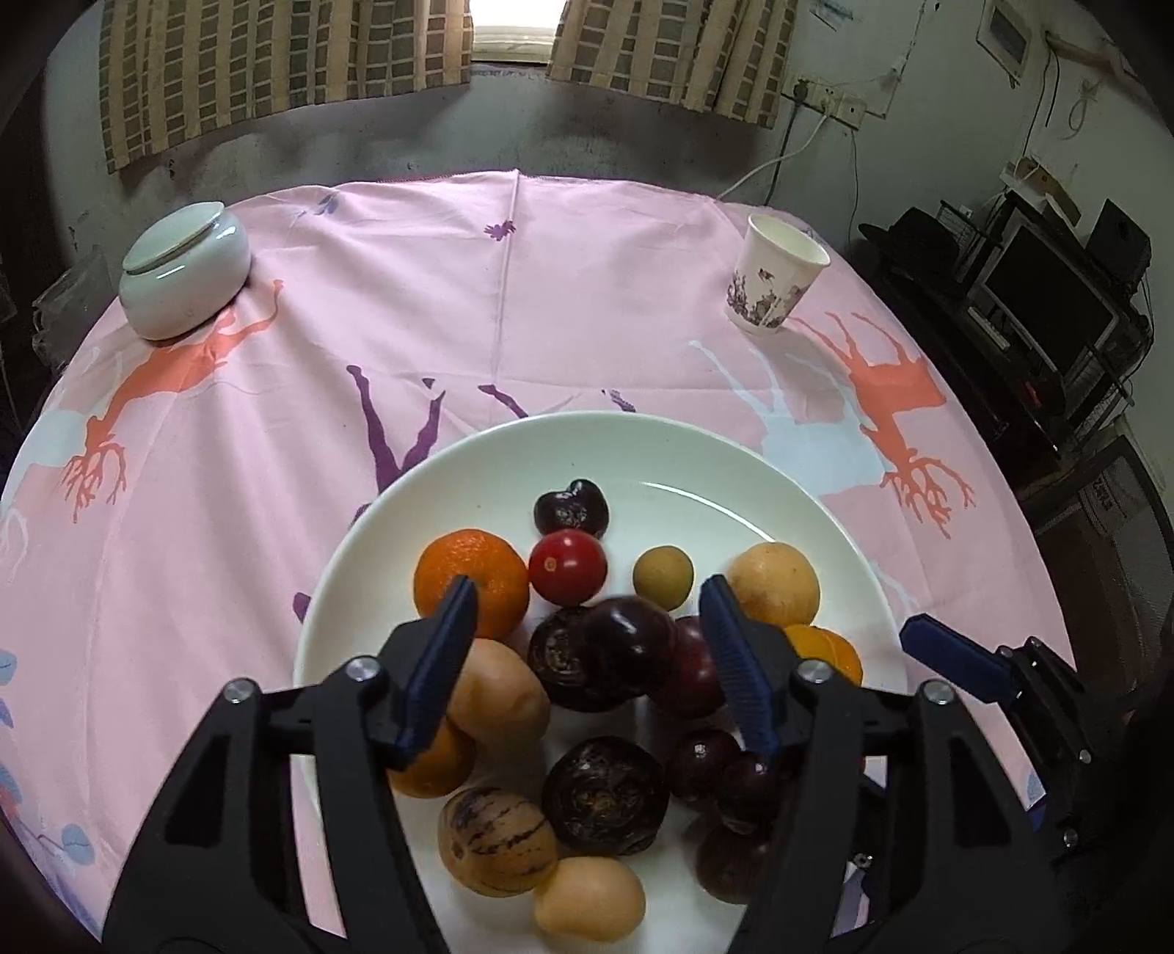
### For the red tomato, is its width over 7 cm? Yes or no?
no

### How far does the camera sit from the red tomato?
16 cm

### How far is the white oval plate from me, looking through this camera?
22 cm

